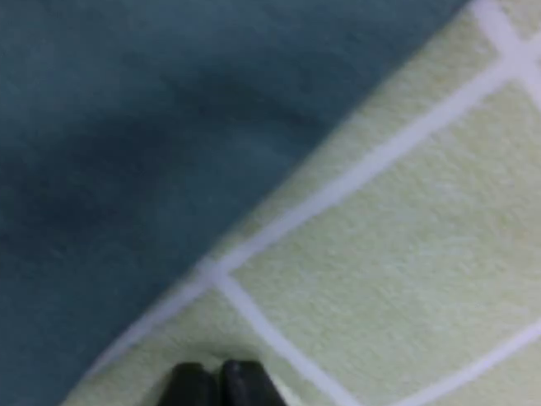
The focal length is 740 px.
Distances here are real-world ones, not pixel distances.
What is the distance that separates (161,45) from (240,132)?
1.4 cm

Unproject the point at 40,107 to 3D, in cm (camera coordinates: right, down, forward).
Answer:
(-2.8, -1.2, 8.8)

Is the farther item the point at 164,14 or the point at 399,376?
the point at 399,376

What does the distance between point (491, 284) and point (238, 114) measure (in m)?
0.044

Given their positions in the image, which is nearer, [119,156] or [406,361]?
[119,156]

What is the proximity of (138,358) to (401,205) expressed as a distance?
44mm

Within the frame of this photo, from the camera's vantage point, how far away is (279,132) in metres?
0.093

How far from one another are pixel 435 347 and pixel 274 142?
42 millimetres

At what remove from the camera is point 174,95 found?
89mm

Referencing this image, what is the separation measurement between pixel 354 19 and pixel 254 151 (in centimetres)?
2.0

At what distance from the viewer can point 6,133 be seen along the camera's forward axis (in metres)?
0.089

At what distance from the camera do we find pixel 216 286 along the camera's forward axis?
0.104 meters

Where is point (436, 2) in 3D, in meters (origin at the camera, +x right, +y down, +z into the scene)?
(0.019, -0.023, 0.088)

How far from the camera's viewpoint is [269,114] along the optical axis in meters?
0.092

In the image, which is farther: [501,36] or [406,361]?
[406,361]

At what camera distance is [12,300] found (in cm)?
10.1

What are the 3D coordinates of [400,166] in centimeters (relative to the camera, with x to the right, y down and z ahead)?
(1.7, -0.5, 9.8)

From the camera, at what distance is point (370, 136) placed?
9.6 centimetres

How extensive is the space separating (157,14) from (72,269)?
0.037 m

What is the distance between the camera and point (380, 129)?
9.6cm

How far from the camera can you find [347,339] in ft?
0.362
